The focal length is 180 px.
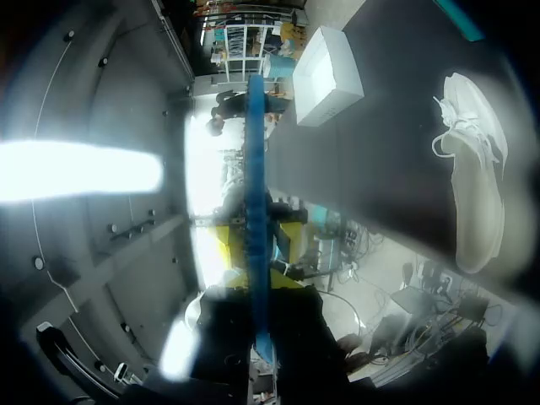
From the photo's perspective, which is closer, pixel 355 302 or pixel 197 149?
pixel 355 302

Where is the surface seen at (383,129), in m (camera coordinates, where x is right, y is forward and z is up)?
(0.304, 0.348, 0.191)

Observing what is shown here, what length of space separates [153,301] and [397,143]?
447.7cm

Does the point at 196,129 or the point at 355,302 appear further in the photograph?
the point at 196,129

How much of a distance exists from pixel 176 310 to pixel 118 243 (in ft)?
9.27

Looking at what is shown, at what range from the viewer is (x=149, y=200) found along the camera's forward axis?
3404mm

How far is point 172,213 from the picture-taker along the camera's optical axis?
4323mm

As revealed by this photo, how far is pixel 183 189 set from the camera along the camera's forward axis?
443.1cm

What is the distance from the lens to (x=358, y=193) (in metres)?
0.51

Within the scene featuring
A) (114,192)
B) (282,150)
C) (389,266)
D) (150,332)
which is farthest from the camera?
(150,332)

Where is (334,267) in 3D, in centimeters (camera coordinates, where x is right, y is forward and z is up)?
(84.9, 193.3, -76.3)

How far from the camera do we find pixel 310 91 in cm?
71.9

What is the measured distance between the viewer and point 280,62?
270.1cm

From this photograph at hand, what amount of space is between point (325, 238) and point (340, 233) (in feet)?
0.64

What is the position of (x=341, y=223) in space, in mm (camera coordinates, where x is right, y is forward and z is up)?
(875, 1882, -211)

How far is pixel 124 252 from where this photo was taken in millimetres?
2211

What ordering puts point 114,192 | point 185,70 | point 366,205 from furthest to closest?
point 185,70 > point 114,192 > point 366,205

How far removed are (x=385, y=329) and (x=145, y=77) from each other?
5004 mm

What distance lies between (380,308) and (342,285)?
0.75 metres

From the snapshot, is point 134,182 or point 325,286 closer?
point 325,286

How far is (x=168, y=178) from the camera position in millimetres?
4287

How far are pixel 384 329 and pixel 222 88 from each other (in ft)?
18.93

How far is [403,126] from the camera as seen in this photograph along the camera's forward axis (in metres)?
0.28
